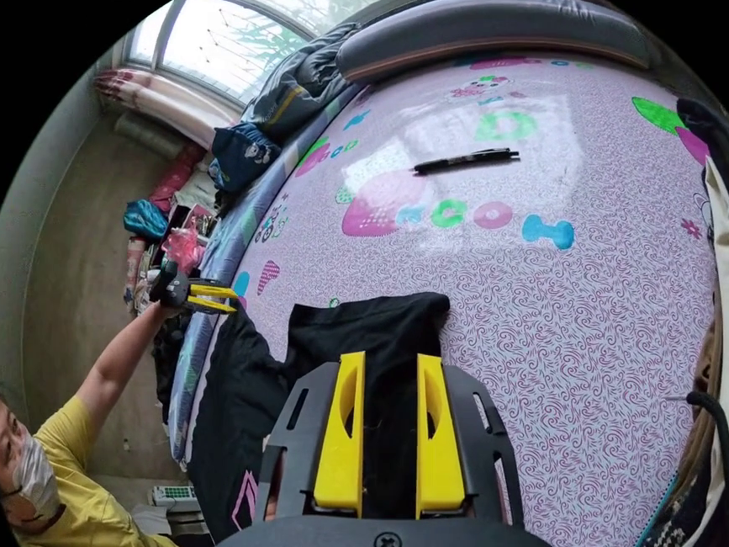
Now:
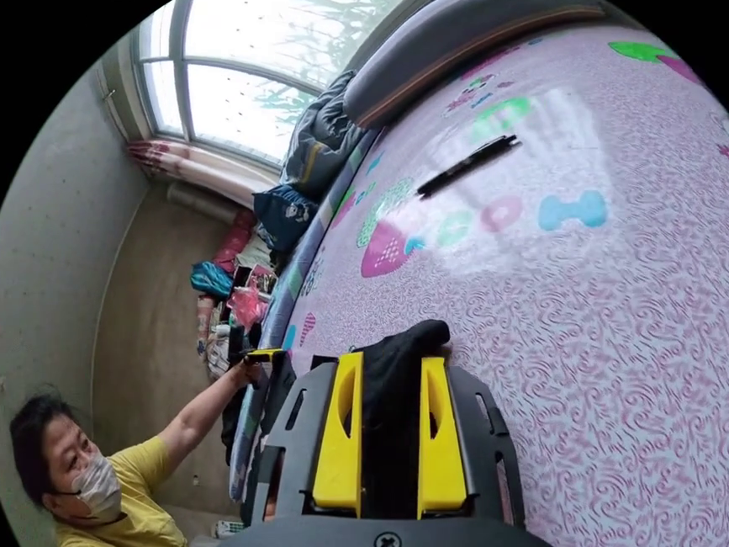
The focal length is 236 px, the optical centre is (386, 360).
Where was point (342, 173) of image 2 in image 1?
[316, 122]
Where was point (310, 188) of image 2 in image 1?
[276, 130]
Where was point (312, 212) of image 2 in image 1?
[273, 155]
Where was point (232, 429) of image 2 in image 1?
[168, 384]
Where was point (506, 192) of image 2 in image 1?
[499, 198]
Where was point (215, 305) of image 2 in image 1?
[146, 248]
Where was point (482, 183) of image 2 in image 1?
[480, 182]
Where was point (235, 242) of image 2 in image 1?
[174, 179]
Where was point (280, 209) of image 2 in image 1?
[240, 148]
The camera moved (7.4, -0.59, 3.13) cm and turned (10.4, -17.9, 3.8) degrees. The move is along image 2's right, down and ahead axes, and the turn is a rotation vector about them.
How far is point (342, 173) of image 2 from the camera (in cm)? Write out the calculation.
Same point in image 1: (316, 122)
Lens distortion: too large to triangulate
Estimated depth ≈ 77.8 cm
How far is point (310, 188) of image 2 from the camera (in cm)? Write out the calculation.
Same point in image 1: (276, 130)
Lens distortion: too large to triangulate
Estimated depth ≈ 88.0 cm
